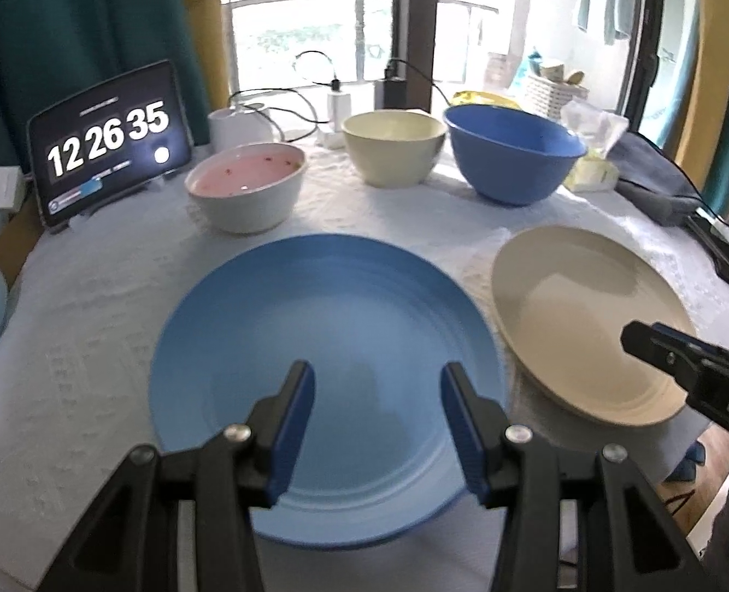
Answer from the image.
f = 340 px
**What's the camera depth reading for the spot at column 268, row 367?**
0.195 m

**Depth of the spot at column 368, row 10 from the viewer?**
1.436 m

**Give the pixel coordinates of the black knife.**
I can't find the black knife in this picture.

